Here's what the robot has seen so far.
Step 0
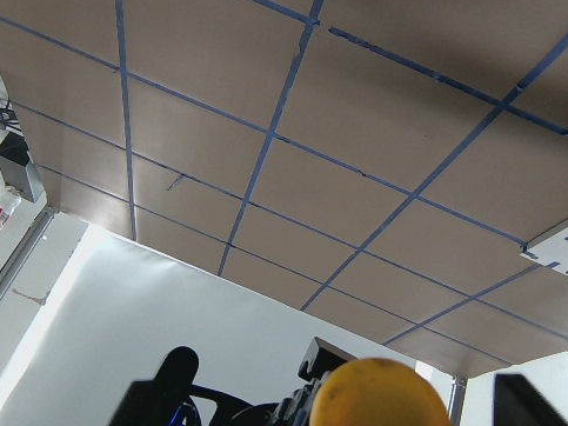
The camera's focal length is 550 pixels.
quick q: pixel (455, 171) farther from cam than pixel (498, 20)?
yes
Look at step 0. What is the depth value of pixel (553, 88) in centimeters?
around 58 cm
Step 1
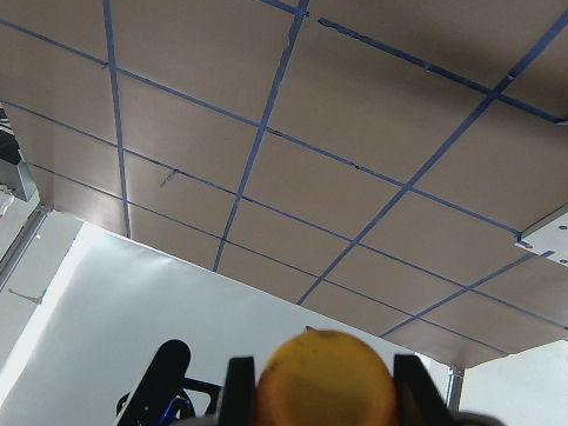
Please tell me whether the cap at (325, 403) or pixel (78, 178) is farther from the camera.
pixel (78, 178)
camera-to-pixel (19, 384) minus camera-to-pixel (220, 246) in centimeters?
around 94 cm
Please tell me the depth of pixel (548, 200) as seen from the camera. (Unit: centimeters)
around 76 cm
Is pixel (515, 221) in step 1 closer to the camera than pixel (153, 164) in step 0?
yes
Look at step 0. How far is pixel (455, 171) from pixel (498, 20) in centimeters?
around 26 cm
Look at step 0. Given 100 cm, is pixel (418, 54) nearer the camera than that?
yes
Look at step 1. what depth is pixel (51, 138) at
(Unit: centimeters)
around 107 cm
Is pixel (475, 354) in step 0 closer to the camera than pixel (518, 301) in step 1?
no
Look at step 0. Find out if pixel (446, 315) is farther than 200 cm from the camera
no
